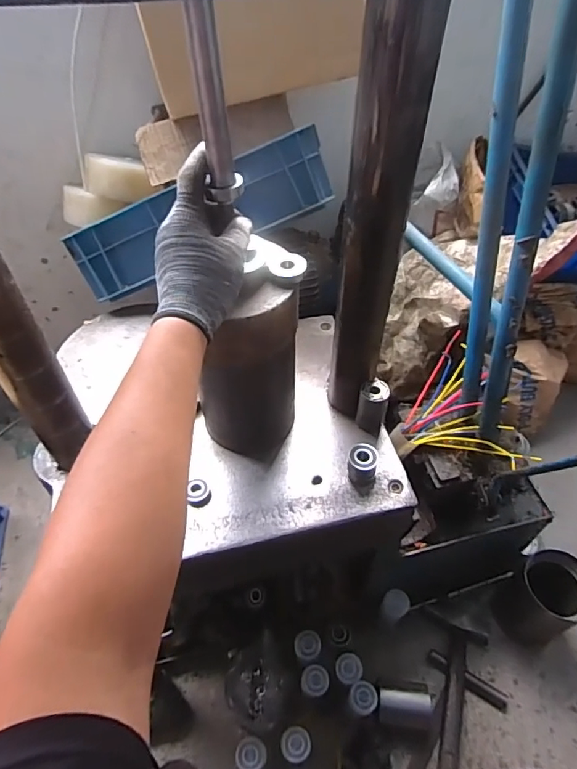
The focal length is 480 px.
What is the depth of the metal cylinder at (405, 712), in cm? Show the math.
Edges: (378, 710), (433, 710)
Real size ≈ 9.2 cm
Apparent size = 433 − 378 = 55 px
Distance from the camera = focal length × real size ÷ apparent size = 480 × 9.2 ÷ 55 = 80.3 cm
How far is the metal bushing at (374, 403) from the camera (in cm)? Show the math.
Edges: (378, 378), (367, 433)
Real size ≈ 7.9 cm
Apparent size = √((378 − 367)² + (433 − 378)²) = 56 px
Distance from the camera = focal length × real size ÷ apparent size = 480 × 7.9 ÷ 56 = 67.7 cm
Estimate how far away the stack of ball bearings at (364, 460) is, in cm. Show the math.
Edges: (362, 443), (363, 481)
Real size ≈ 5.0 cm
Apparent size = √((363 − 362)² + (481 − 443)²) = 38 px
Distance from the camera = focal length × real size ÷ apparent size = 480 × 5.0 ÷ 38 = 63.2 cm
